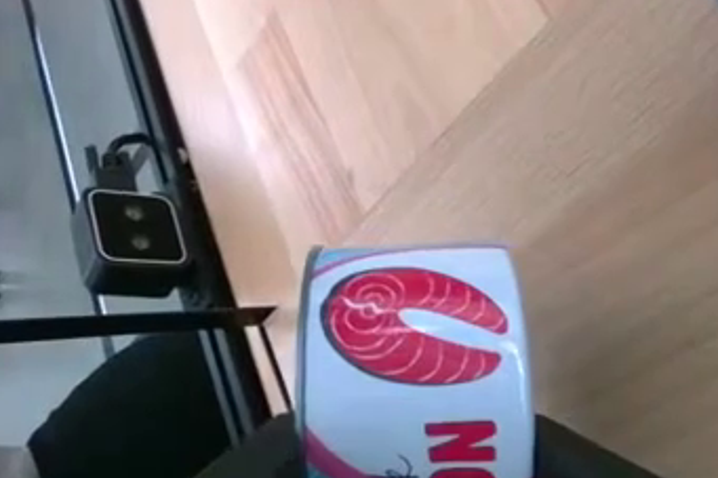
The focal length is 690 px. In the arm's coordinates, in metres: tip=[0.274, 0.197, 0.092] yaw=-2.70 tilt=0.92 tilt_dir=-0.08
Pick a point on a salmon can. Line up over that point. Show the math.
Salmon can: pixel (422, 428)
Spot straight below the gripper: (419, 436)
Error right in the image ≈ 0.012 m
Error up in the image ≈ 0.003 m
Image right, in the arm's axes = (cos(yaw), sin(yaw)) = (cos(-2.70), sin(-2.70)) = (-0.904, -0.427)
Image up, in the arm's axes = (-sin(yaw), cos(yaw)) = (0.427, -0.904)
Move = error right · image right + error up · image up = 0.012 · (-0.904, -0.427) + 0.003 · (0.427, -0.904) = (-0.010, -0.008) m
New position = tip + move = (0.274, 0.197) + (-0.010, -0.008) = (0.264, 0.189) m
Length of the move = √((-0.010)² + (-0.008)²) = 0.013 m
Lined up before the move (within 0.02 m)? 0.013 < 0.02, so yes
